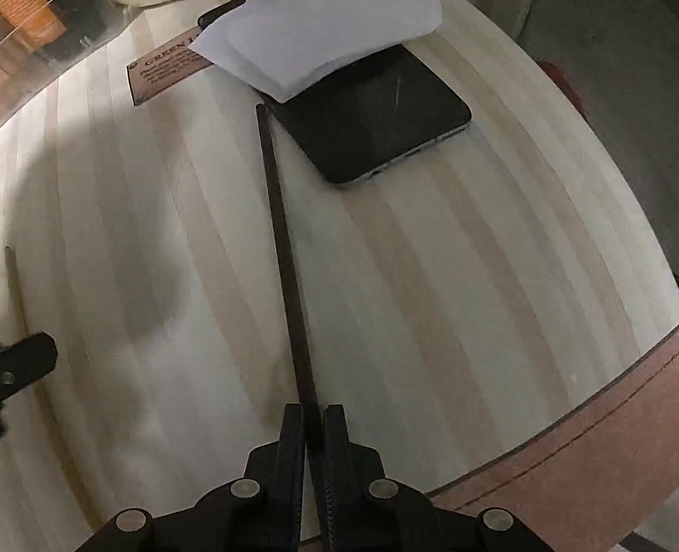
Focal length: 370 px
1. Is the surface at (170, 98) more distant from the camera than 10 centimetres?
yes
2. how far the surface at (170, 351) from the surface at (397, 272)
about 10.5 centimetres
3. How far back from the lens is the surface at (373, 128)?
about 16.7 centimetres
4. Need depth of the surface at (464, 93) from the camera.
about 18.1 centimetres
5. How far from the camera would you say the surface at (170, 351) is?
about 15.1 centimetres
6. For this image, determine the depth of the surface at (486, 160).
about 17.0 centimetres
